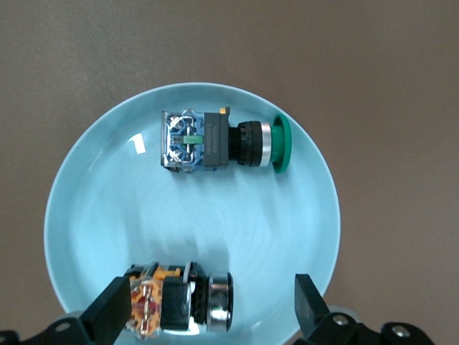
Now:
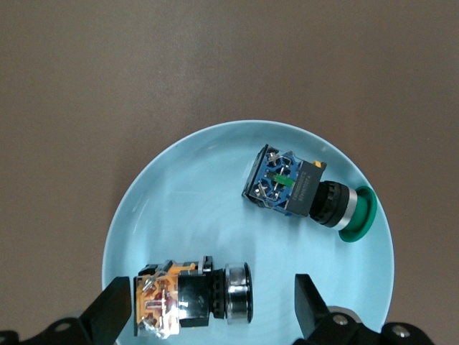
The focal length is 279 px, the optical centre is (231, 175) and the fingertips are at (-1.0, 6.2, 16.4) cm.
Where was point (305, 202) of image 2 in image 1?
[220, 152]
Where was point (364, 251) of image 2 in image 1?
[306, 175]
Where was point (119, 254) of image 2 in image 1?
[68, 267]
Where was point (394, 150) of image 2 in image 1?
[301, 68]
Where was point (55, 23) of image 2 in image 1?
out of view
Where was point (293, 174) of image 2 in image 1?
[200, 130]
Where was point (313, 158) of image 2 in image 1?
[219, 106]
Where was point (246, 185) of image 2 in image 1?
[161, 157]
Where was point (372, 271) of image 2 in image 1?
[317, 191]
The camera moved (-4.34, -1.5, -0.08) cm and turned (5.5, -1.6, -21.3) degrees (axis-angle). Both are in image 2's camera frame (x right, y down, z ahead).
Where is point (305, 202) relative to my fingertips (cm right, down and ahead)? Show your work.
In image 1: (220, 152)
Lens distortion: small
With the camera's turn undone = (220, 152) rotated by (-5.5, 1.6, 21.3) degrees = (232, 177)
Shift in x = 232 - 305 = -73 px
Pixels from centre = 232 - 231 = 1 px
Depth = (focal length * move right - pixels from centre * move ahead) / shift = (279 * (-4.34) - 1 * (-0.08)) / (-73) = (-1210.86 - (-0.08)) / (-73) = -1210.78 / (-73) = 16.6 cm
Right of the camera = (x - centre x) * depth / focal length = (305 - 231) * 16.6 / 279 = 4.4 cm
Down from the camera = (y - centre y) * depth / focal length = (202 - 175) * 16.6 / 279 = 1.6 cm
From the fingertips = (right, down, depth) - fingertips = (4.4, 1.6, 16.6) - (-1.0, 6.2, 16.4) = (5.4, -4.6, 0.2) cm
Would the fingertips close on that exact spot? no
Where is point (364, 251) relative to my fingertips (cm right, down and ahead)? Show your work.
In image 1: (306, 175)
Lens distortion: small
With the camera's turn undone = (306, 175) rotated by (-5.5, 1.6, 21.3) degrees = (305, 231)
Shift in x = 305 - 364 = -59 px
Pixels from centre = 305 - 231 = 74 px
Depth = (focal length * move right - pixels from centre * move ahead) / shift = (279 * (-4.34) - 74 * (-0.08)) / (-59) = (-1210.86 - (-5.92)) / (-59) = -1204.94 / (-59) = 20.4 cm
Right of the camera = (x - centre x) * depth / focal length = (364 - 231) * 20.4 / 279 = 9.7 cm
Down from the camera = (y - centre y) * depth / focal length = (251 - 175) * 20.4 / 279 = 5.6 cm
From the fingertips = (right, down, depth) - fingertips = (9.7, 5.6, 20.4) - (-1.0, 6.2, 16.4) = (10.7, -0.6, 4.0) cm
Would the fingertips close on that exact spot? no
